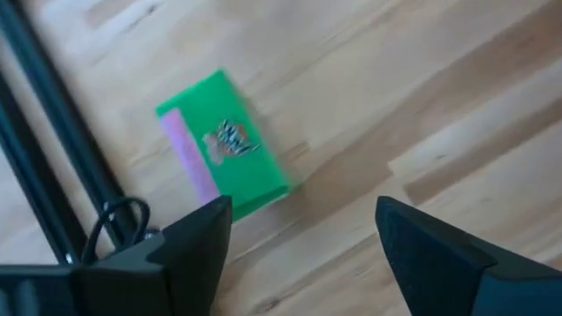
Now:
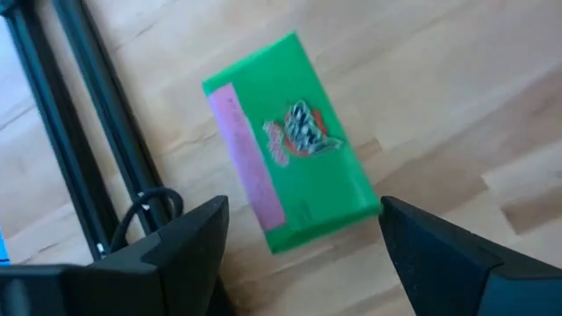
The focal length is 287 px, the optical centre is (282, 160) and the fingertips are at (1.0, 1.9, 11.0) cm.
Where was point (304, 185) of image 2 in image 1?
[234, 179]
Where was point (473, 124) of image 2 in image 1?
[377, 123]
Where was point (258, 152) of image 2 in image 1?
[200, 156]
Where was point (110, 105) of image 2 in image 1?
[70, 127]
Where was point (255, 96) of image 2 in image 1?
[195, 116]
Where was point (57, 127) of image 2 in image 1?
[18, 153]
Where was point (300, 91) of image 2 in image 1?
[228, 111]
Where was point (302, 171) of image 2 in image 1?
[233, 166]
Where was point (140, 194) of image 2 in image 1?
[105, 206]
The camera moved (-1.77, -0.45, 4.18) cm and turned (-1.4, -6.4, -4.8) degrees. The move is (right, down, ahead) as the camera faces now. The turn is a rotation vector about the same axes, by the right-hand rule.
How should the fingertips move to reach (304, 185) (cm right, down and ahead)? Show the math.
Same point in image 1: (234, 179)
Lens distortion: small
With the camera's turn undone = (234, 179) rotated by (1.4, 6.4, 4.8) degrees = (265, 169)
Disparity in x = 265 - 304 = -39 px
Pixels from centre = 265 - 282 = -17 px
Depth = (focal length · move right - pixels from centre · move ahead) / disparity = (287 · (-1.77) - (-17) · 4.18) / (-39) = (-507.99 - (-71.06)) / (-39) = -436.93 / (-39) = 11.2 cm
Right of the camera = (x - centre x) · depth / focal length = (304 - 282) · 11.2 / 287 = 0.9 cm
Down from the camera = (y - centre y) · depth / focal length = (185 - 160) · 11.2 / 287 = 1.0 cm
From the fingertips = (right, down, depth) - fingertips = (0.9, 1.0, 11.2) - (1.0, 1.9, 11.0) = (-0.1, -0.9, 0.2) cm
Is that point where the fingertips would close? maybe
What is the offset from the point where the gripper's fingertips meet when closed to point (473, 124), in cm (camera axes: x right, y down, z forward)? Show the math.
Same point in image 1: (377, 123)
Lens distortion: small
With the camera's turn undone = (377, 123) rotated by (1.4, 6.4, 4.8) degrees = (418, 124)
Disparity in x = 418 - 473 = -55 px
Pixels from centre = 418 - 282 = 136 px
Depth = (focal length · move right - pixels from centre · move ahead) / disparity = (287 · (-1.77) - 136 · 4.18) / (-55) = (-507.99 - 568.48) / (-55) = -1076.47 / (-55) = 19.6 cm
Right of the camera ≈ 13.2 cm
Down from the camera ≈ -2.5 cm
From the fingertips = (right, down, depth) - fingertips = (13.2, -2.5, 19.6) - (1.0, 1.9, 11.0) = (12.2, -4.4, 8.6) cm
Is that point where the fingertips would close? no
